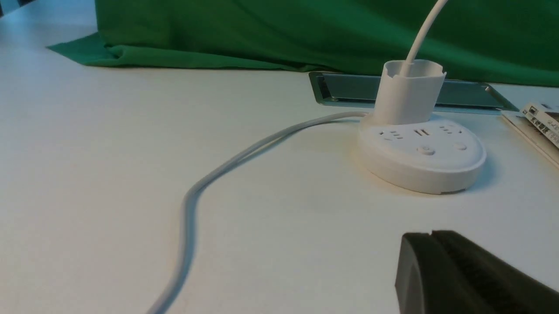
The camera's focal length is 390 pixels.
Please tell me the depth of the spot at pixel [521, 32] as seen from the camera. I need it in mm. 579 mm, roughly.
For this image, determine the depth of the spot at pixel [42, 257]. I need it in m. Roughly 0.288 m from the viewpoint.
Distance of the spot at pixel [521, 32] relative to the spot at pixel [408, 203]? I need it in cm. Around 38.5 cm.
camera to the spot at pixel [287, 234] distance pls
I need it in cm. Around 32.7 cm.
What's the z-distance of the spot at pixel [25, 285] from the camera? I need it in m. About 0.267 m from the camera.
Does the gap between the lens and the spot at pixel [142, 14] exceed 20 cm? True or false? True.
